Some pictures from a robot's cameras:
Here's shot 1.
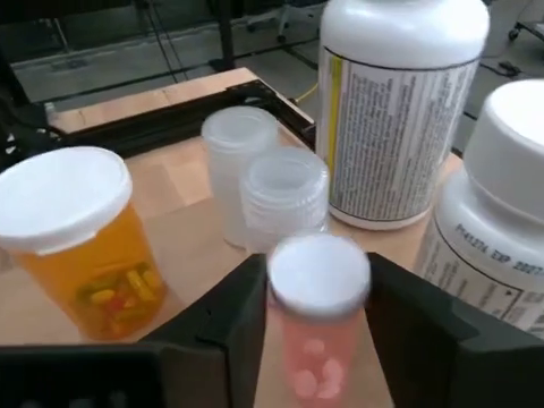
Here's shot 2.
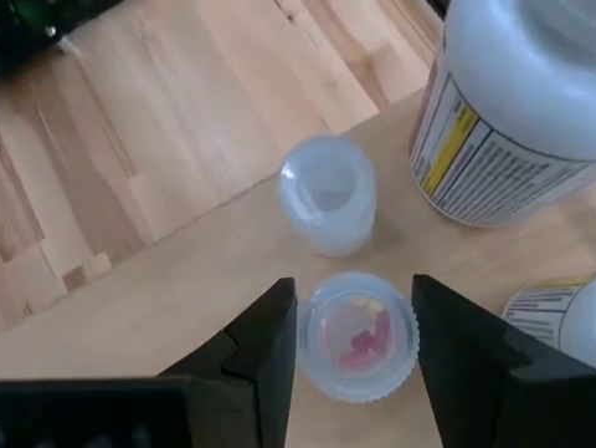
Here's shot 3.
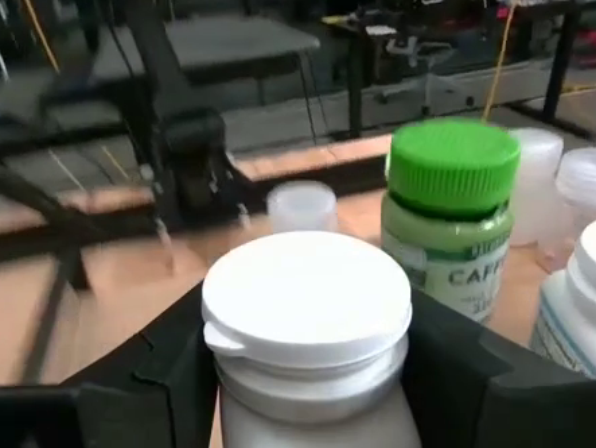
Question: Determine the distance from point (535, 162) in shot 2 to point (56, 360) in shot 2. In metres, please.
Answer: 0.2 m

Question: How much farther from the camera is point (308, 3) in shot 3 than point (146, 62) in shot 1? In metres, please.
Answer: 0.4 m

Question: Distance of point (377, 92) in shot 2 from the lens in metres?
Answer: 0.3 m

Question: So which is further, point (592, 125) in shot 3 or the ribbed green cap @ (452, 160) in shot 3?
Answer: point (592, 125) in shot 3

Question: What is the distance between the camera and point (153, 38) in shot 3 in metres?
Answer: 0.5 m

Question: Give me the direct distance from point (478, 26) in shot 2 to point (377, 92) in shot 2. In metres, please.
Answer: 0.3 m

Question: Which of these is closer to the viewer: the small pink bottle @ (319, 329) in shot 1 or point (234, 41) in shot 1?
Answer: the small pink bottle @ (319, 329) in shot 1

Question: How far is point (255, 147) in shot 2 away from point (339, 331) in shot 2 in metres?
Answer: 0.3 m

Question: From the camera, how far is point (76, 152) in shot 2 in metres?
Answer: 0.4 m

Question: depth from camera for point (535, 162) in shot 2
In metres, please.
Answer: 0.1 m

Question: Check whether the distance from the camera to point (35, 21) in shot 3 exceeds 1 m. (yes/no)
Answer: yes

